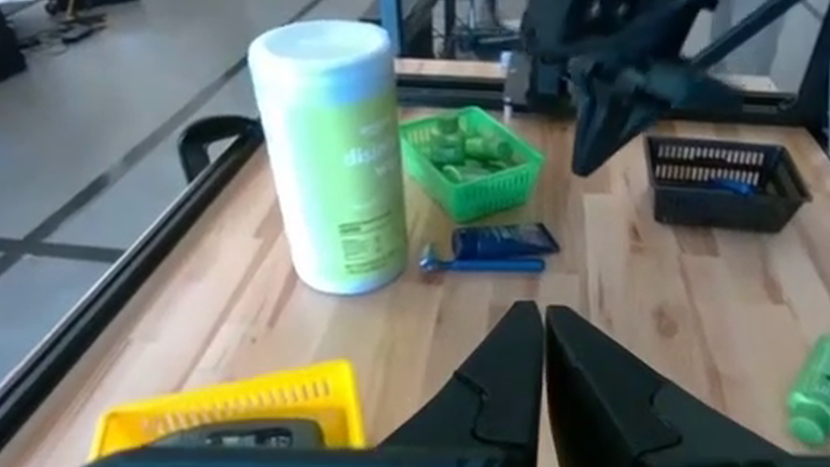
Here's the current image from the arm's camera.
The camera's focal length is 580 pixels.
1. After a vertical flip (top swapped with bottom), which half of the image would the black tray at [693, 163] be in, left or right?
right
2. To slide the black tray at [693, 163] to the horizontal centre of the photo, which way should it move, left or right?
left
